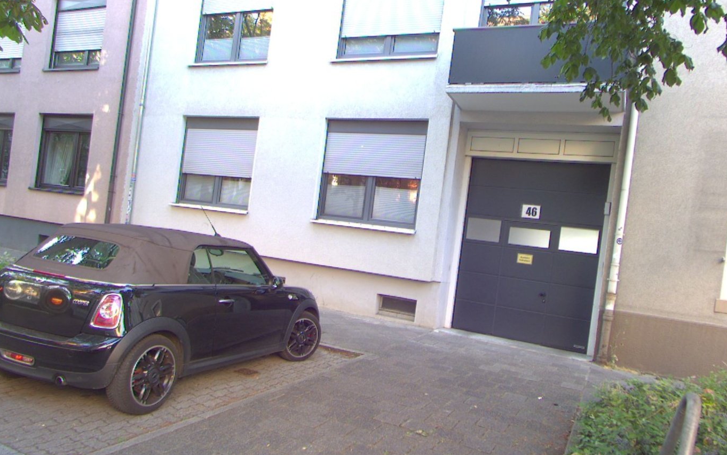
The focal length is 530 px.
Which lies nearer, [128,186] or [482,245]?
[482,245]

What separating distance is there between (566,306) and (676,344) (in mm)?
1753

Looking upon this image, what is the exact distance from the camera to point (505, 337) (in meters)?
9.05

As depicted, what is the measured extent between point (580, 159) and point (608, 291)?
2.16m

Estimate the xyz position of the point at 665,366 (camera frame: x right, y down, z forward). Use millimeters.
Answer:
(4325, 1902, 7278)

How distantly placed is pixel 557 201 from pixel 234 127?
673 cm

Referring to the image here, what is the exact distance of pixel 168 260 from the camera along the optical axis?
15.0 ft

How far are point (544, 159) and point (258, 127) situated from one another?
5.66 m

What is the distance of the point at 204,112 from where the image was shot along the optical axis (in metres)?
11.7

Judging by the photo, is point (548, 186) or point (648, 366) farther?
point (548, 186)

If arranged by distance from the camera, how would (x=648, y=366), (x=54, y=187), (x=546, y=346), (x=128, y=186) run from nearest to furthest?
(x=648, y=366), (x=546, y=346), (x=128, y=186), (x=54, y=187)

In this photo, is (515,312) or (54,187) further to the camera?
(54,187)

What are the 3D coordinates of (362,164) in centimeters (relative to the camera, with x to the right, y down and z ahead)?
(-1, -112, 992)

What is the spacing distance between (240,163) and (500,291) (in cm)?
592

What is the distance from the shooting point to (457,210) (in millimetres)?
9385

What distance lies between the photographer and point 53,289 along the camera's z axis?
4.17 meters

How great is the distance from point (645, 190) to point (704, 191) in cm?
76

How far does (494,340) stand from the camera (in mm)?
8757

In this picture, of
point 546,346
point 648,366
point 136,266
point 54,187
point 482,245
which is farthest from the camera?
point 54,187

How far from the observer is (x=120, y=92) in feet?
42.6

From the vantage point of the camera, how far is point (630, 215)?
25.4 ft

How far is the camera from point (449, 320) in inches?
370

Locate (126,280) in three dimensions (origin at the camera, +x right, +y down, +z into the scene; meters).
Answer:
(-1.85, 0.41, 4.18)
